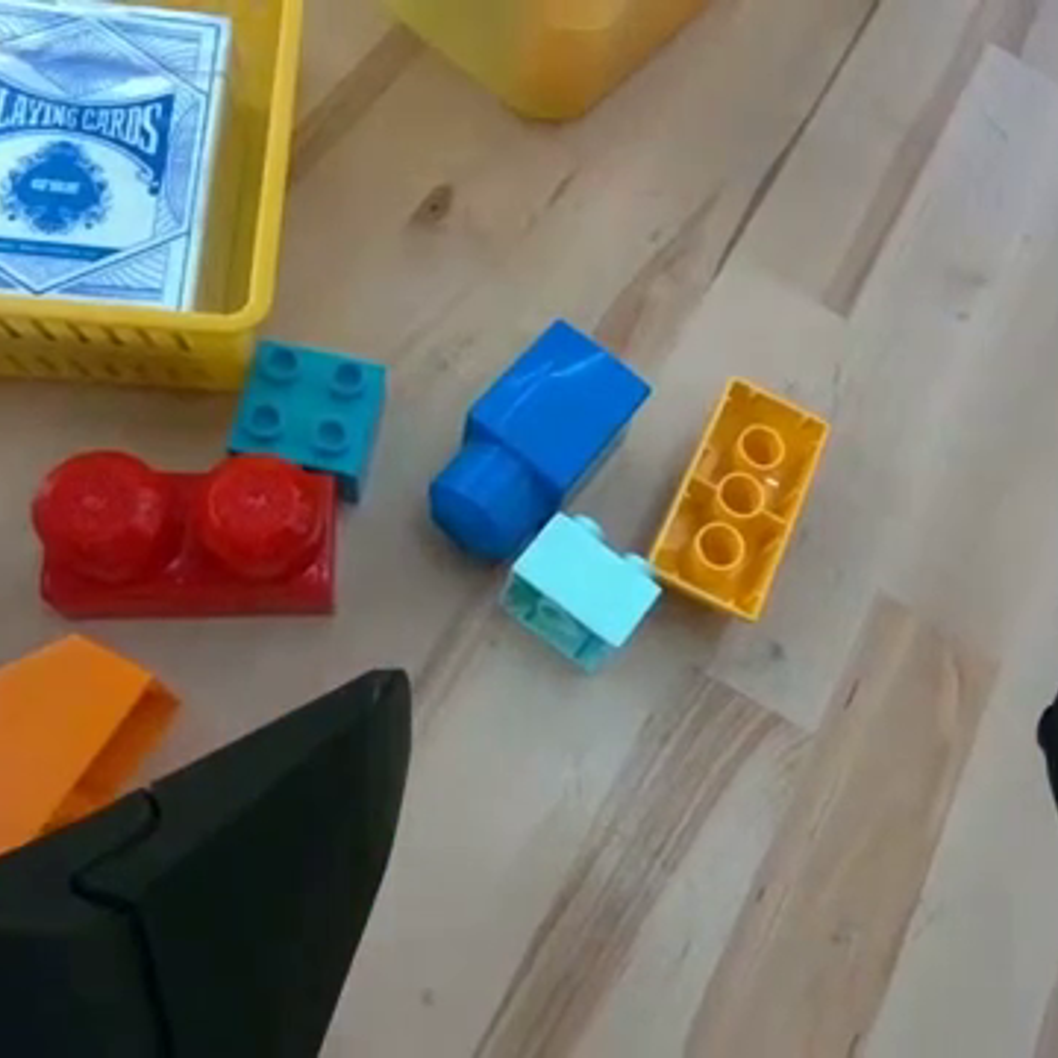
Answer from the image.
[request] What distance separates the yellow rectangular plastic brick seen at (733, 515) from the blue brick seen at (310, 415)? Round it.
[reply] 4 inches
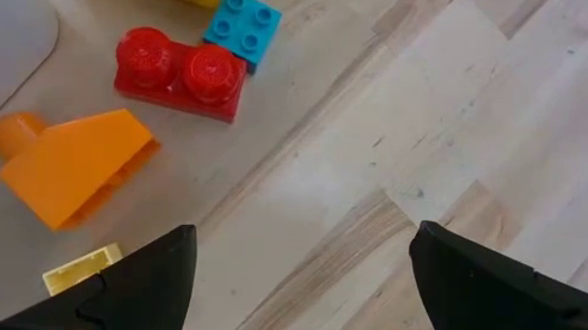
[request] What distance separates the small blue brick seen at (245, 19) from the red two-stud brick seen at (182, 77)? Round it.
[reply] 2 inches
